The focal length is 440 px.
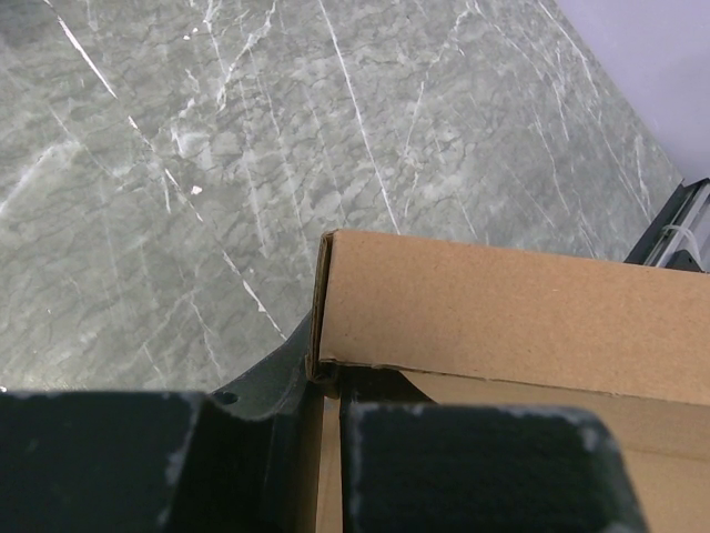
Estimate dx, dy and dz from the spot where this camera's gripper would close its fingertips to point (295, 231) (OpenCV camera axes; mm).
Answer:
(-33, -43, 144)

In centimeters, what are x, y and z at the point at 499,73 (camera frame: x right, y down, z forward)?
(15.9, -21.2, 46.9)

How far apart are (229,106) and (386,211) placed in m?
0.136

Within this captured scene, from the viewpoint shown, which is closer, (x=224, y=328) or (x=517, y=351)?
(x=517, y=351)

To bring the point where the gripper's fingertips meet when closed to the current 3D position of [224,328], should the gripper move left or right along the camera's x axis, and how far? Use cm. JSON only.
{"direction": "left", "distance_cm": 6.9}

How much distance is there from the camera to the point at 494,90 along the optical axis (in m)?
0.453

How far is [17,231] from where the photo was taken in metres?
0.221

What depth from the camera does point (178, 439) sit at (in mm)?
32

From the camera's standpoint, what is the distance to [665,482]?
0.203m

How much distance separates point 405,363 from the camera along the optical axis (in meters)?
0.082

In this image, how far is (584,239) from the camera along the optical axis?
1.432 ft

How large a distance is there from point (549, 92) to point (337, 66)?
283mm

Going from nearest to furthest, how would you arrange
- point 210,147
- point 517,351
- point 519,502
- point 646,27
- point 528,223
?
point 519,502, point 517,351, point 210,147, point 528,223, point 646,27

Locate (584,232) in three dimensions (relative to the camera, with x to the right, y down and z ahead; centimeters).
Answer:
(23.5, -3.7, 44.1)

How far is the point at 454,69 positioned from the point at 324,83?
0.523 feet

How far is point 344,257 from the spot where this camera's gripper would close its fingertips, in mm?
64

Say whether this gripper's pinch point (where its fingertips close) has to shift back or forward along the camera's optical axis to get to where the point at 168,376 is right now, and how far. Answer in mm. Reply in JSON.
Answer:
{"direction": "forward", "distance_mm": 81}

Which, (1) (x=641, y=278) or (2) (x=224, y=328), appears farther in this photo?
(2) (x=224, y=328)

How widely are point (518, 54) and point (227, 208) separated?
410 millimetres

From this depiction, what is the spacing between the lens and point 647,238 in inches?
19.50

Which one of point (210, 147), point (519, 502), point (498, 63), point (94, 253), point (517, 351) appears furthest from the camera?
point (498, 63)

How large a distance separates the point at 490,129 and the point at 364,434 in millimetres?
445

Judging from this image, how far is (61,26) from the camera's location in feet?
0.876

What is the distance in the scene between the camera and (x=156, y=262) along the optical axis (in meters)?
0.246

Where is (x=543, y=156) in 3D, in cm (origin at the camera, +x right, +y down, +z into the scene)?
(19.9, -11.9, 45.4)

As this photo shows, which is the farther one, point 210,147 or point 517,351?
point 210,147

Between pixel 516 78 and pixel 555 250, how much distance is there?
0.208 metres
